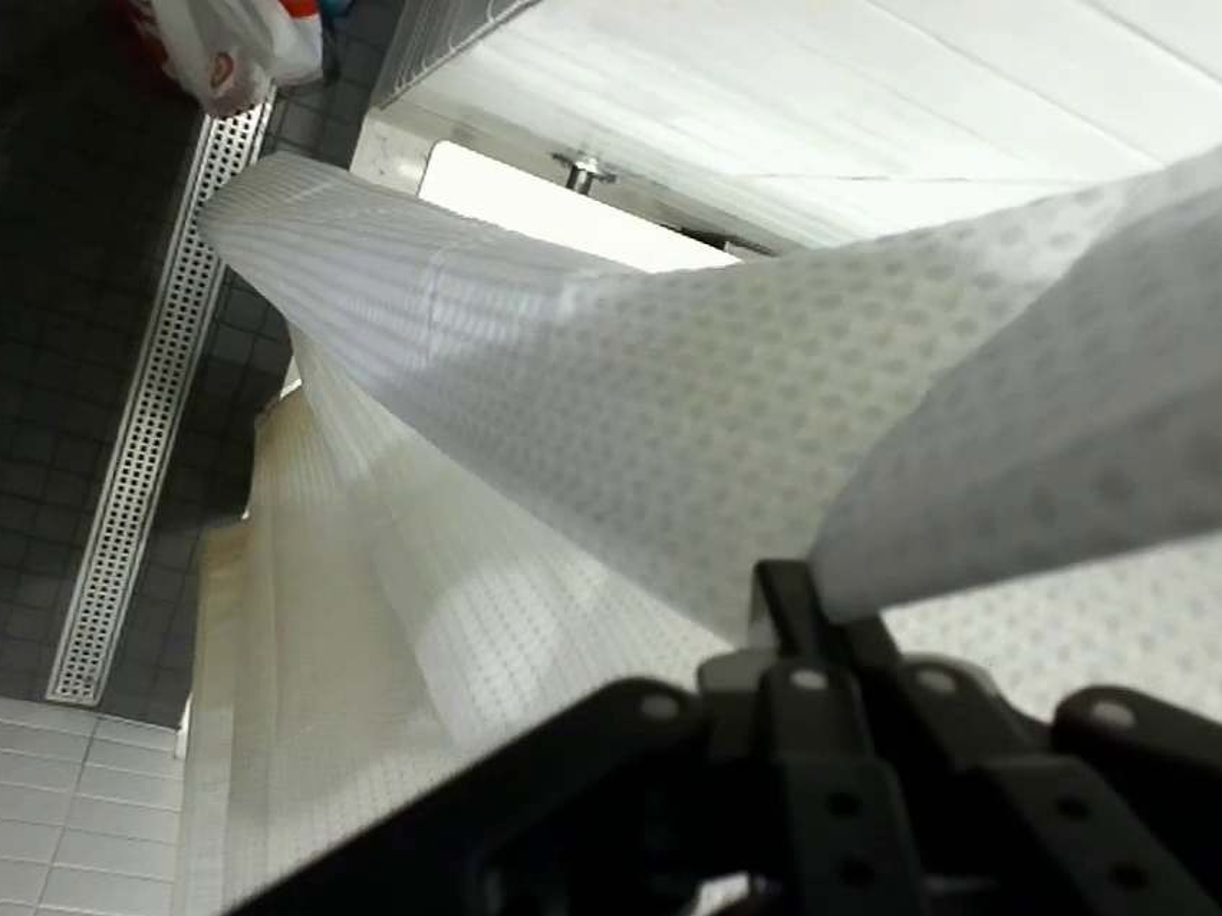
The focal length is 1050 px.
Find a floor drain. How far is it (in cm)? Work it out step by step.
Pixel: (152, 408)
Edges: (66, 703), (237, 116)
Size in pixels = √((237 - 66)² + (703 - 116)²) = 611 px
Physical size ≈ 84.2 cm
Depth = focal length · physical size / size in pixels = 1050 · 84.2 / 611 = 144.7 cm
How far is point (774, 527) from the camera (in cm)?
17.1
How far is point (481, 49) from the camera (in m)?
0.661
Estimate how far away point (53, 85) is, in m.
1.248
